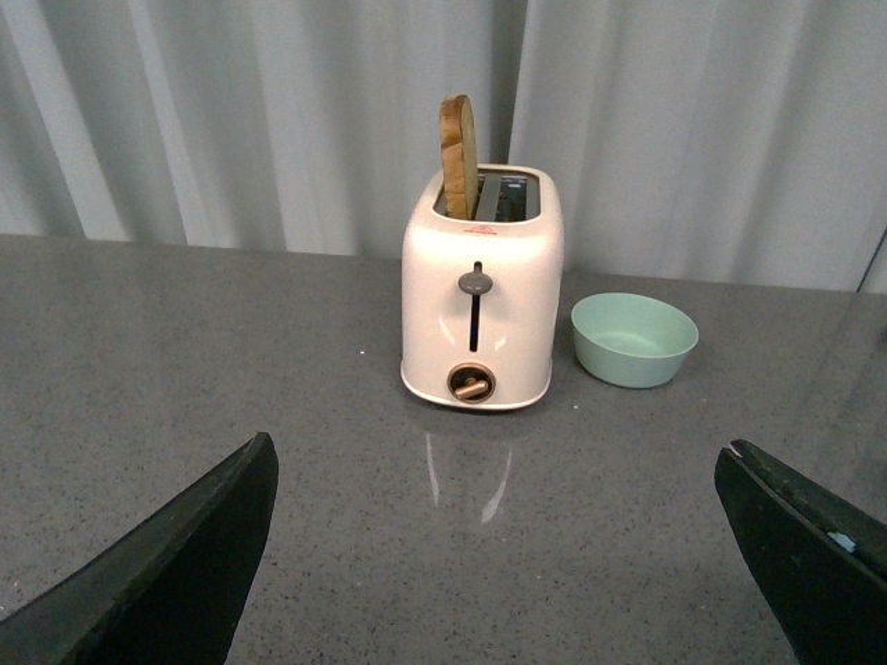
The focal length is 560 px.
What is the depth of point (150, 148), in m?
0.725
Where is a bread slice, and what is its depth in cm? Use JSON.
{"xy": [458, 118], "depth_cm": 43.3}
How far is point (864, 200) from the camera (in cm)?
64.8
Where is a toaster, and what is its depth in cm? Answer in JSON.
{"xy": [481, 276], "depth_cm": 38.6}
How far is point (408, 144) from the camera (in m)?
0.660
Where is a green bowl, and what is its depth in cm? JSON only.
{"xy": [635, 340], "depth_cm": 58.4}
